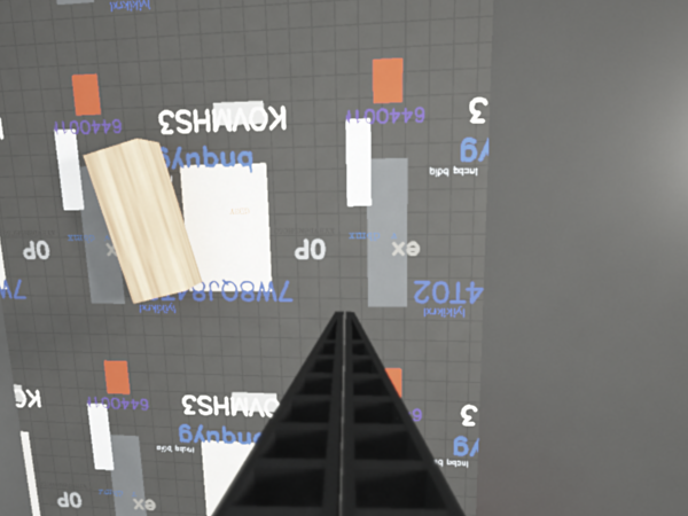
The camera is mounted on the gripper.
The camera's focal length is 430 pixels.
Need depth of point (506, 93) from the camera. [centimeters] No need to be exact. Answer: 22 centimetres.
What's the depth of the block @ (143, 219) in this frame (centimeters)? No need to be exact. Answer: That's 23 centimetres.
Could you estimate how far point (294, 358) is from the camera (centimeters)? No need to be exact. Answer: It's 26 centimetres away.
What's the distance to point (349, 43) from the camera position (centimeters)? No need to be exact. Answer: Around 22 centimetres.
